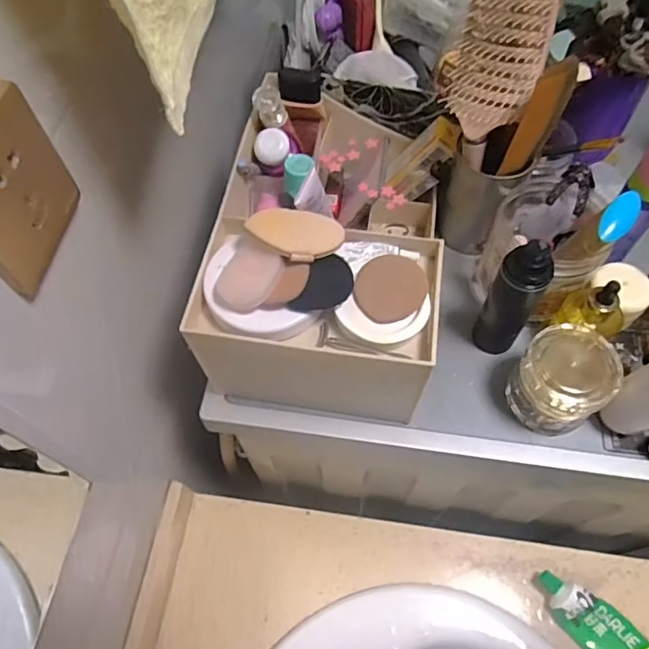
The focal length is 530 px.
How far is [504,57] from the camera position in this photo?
0.426 meters

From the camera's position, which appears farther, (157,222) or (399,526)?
(399,526)

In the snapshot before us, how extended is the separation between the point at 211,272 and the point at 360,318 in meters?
0.117

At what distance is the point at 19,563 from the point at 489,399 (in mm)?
579

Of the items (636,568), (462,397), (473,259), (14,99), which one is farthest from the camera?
(636,568)

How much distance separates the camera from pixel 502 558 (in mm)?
616

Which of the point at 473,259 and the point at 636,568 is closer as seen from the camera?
the point at 473,259

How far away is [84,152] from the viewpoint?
388mm

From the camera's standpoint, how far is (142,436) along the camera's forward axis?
0.534 metres

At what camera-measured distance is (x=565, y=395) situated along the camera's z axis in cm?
41.5

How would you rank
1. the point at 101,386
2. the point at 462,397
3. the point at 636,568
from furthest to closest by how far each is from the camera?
the point at 636,568 → the point at 462,397 → the point at 101,386

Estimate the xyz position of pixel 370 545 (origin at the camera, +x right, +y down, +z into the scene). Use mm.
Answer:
(54, 263, 630)

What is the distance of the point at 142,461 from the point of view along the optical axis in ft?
1.789

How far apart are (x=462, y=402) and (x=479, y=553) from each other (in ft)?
0.810

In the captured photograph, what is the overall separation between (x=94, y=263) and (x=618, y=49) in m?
0.500

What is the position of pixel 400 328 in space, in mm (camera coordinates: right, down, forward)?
(54, 3, 379)

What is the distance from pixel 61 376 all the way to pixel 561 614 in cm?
56.2

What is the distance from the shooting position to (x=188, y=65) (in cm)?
36.8

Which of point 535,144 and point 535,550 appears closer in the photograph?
point 535,144

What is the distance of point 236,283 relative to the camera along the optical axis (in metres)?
0.377

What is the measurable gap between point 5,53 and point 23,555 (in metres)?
0.574

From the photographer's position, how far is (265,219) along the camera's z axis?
39.5cm

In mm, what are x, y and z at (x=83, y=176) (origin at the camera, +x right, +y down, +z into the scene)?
(-175, -107, 388)
